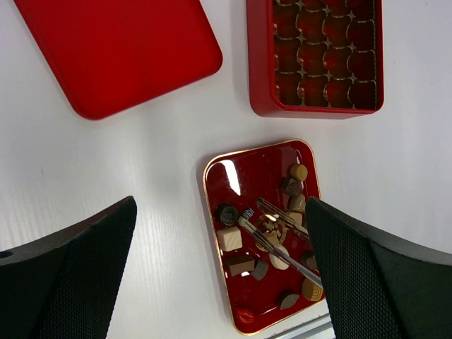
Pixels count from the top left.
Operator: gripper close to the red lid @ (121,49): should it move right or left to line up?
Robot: Left
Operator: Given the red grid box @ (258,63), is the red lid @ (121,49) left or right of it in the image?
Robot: Left
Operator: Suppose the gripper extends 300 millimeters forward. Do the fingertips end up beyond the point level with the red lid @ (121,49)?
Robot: Yes
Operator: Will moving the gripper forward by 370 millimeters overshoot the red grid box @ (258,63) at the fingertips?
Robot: Yes
